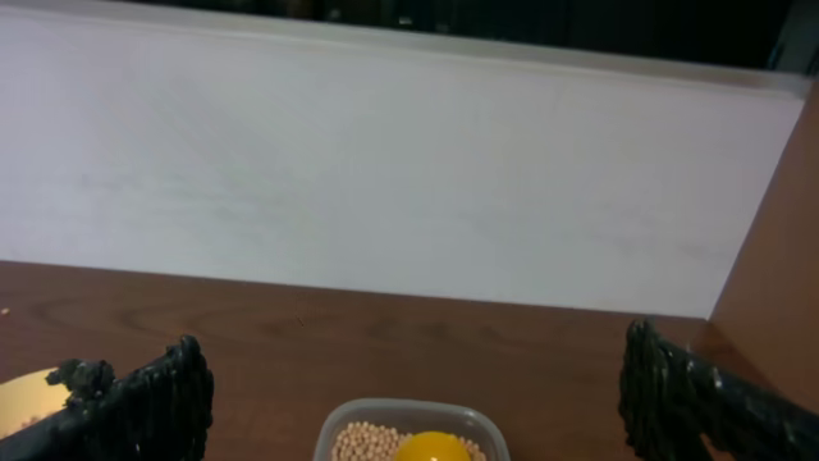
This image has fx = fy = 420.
Say the move that gets the fingers lined up with the bright yellow scoop seen at x=428, y=441. Answer in a sentence.
=> I'd say 1.8 centimeters right and 24.1 centimeters down.
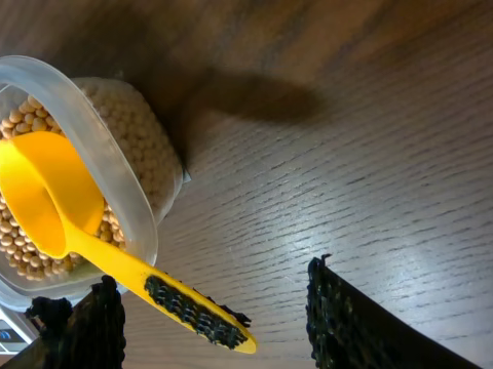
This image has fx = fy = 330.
Say the move that gets the fingers lined up with the yellow scoop seen at x=47, y=186. Answer in a sentence.
=> I'd say 6.8 centimeters left and 0.9 centimeters up.
